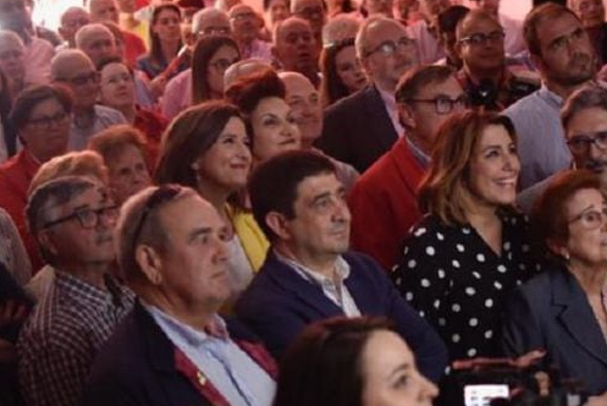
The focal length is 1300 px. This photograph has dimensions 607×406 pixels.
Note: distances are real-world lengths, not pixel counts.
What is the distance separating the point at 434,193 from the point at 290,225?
0.47m

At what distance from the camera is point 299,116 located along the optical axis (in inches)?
180

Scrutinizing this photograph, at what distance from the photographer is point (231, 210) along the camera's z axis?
3.58m

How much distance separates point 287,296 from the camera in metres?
2.99

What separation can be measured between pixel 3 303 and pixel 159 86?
12.5 ft

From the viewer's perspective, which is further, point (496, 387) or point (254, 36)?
point (254, 36)

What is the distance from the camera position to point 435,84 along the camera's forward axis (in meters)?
3.94

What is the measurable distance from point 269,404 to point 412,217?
1.30 metres

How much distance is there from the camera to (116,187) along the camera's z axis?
3.86m

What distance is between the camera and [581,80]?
4288 mm

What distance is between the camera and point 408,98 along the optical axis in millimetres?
3961

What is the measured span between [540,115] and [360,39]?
1076mm

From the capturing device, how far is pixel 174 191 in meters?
2.74

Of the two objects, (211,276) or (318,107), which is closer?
(211,276)

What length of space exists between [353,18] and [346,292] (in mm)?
3451

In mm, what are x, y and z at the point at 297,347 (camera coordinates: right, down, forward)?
(-10, 239, 2156)

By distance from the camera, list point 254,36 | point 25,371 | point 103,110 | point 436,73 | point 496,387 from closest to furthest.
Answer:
point 496,387 < point 25,371 < point 436,73 < point 103,110 < point 254,36

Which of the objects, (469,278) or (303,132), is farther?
(303,132)

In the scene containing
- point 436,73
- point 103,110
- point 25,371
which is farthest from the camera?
point 103,110

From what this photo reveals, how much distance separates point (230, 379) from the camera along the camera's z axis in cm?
262

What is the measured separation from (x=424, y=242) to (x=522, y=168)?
1.05 meters

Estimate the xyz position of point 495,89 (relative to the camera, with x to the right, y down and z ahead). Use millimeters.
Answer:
(777, -459, 5244)

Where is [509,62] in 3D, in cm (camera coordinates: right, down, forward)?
(111, -76, 698)
